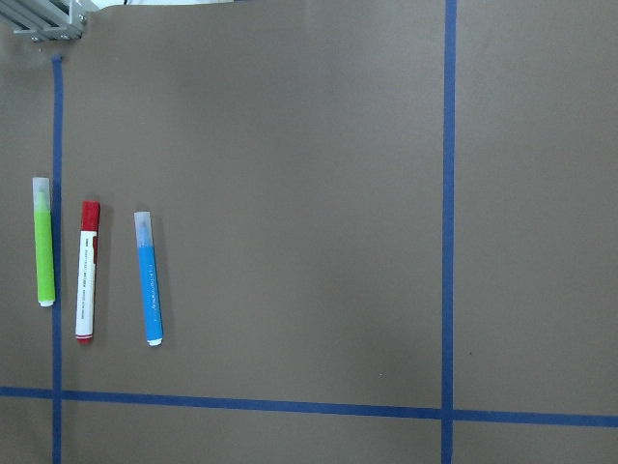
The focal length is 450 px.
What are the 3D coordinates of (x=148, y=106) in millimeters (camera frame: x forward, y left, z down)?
(458, 165, -127)

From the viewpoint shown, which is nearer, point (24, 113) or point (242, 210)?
point (242, 210)

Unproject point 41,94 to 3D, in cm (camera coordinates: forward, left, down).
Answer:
(47.3, 28.6, -14.5)

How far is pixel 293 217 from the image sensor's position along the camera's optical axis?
0.437m

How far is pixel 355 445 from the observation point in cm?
42.4

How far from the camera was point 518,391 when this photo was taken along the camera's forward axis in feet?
1.334

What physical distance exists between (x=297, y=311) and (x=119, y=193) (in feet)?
0.724

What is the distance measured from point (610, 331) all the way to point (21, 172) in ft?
1.978

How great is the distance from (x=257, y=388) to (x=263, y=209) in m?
0.176

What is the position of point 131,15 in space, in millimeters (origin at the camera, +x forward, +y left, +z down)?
(460, 183, -222)

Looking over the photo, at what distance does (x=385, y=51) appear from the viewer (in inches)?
16.85

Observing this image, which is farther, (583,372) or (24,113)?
(24,113)

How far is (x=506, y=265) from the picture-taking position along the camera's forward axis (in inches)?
16.16

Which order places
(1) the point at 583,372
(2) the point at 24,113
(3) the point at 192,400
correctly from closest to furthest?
(1) the point at 583,372
(3) the point at 192,400
(2) the point at 24,113

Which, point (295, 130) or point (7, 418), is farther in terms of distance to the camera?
point (7, 418)

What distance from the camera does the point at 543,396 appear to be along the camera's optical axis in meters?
0.404

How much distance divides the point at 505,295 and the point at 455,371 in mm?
85

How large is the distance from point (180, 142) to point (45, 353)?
263mm

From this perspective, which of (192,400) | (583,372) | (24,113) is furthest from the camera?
(24,113)

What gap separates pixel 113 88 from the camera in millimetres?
463

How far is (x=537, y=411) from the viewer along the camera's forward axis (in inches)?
15.91

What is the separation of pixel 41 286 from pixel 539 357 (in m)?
0.492

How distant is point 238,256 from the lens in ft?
1.453
